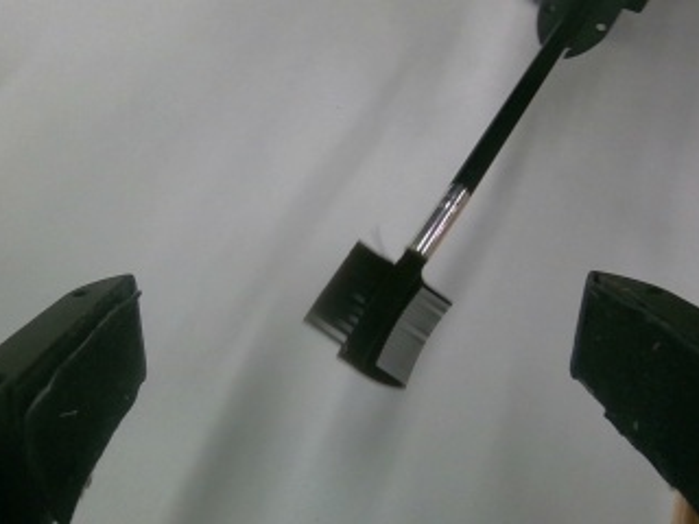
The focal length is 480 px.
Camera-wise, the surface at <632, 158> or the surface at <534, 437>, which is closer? surface at <534, 437>
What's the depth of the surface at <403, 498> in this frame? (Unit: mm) 153
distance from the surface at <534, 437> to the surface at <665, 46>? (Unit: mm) 208
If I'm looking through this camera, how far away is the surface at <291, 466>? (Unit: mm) 150
